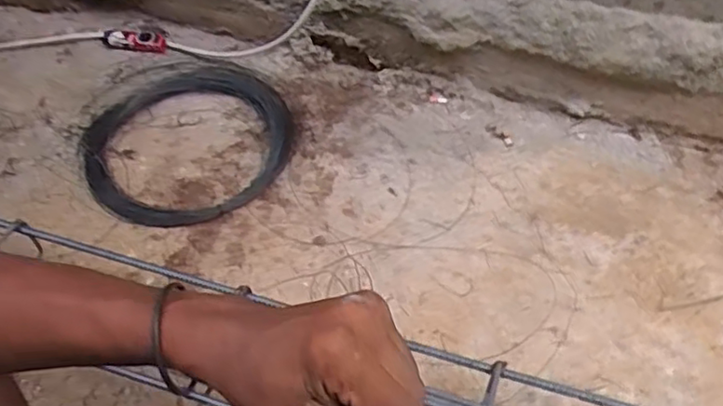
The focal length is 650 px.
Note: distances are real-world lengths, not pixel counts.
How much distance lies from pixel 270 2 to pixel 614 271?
0.717 metres

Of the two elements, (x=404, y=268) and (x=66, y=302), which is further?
(x=404, y=268)

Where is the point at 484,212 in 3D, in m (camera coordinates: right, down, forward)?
(0.179, 0.014, 0.958)

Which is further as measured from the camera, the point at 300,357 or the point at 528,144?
the point at 528,144

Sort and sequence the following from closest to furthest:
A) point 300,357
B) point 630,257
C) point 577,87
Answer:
point 300,357 → point 630,257 → point 577,87

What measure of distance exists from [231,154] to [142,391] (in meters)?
0.403

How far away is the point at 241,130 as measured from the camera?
108.6 cm

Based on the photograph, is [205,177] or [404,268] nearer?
[404,268]

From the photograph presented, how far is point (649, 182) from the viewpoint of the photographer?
3.235 ft

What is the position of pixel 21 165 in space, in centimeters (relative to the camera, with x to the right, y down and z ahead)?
(-55.2, -6.1, 106.5)

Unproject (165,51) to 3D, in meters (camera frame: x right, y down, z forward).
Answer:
(-0.365, -0.282, 1.219)

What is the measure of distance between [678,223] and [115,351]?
835 millimetres

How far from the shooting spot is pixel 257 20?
3.918ft

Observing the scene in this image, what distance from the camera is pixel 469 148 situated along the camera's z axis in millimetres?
1045

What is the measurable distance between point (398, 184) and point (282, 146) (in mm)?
200

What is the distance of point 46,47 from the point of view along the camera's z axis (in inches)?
50.23

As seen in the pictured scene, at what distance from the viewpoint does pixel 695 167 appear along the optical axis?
0.989m

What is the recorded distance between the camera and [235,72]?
3.814 ft

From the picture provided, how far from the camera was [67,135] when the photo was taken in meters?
1.103

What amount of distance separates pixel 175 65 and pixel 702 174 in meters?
0.906

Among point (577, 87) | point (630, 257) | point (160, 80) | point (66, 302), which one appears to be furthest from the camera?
point (160, 80)

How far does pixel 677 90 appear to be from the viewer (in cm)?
94.6

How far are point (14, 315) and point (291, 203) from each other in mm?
632
